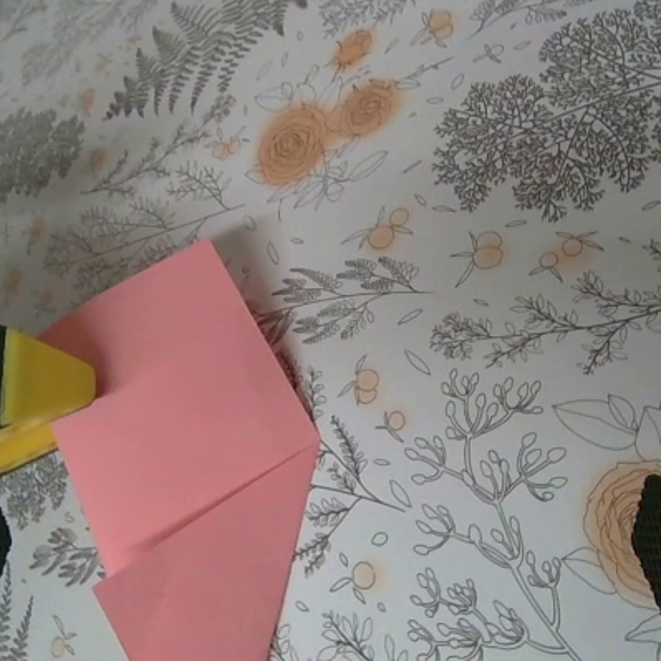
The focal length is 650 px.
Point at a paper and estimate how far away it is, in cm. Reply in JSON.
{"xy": [194, 429], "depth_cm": 25.7}
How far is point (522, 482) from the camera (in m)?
0.21
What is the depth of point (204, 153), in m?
0.35
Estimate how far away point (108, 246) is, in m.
0.37
